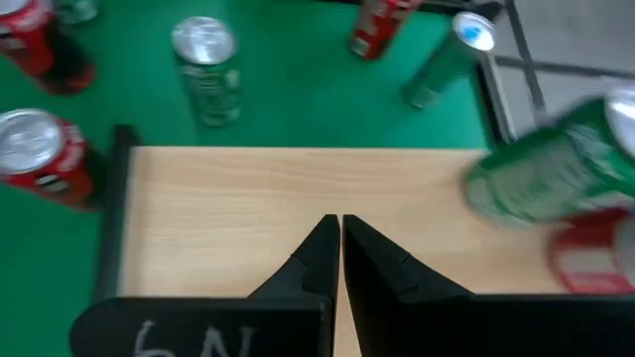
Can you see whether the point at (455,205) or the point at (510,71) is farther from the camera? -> The point at (510,71) lies farther out.
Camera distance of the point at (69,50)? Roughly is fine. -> 0.34 metres, roughly.
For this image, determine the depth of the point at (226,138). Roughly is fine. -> It's 0.40 metres away.
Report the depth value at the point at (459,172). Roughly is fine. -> I'd estimate 0.28 metres.
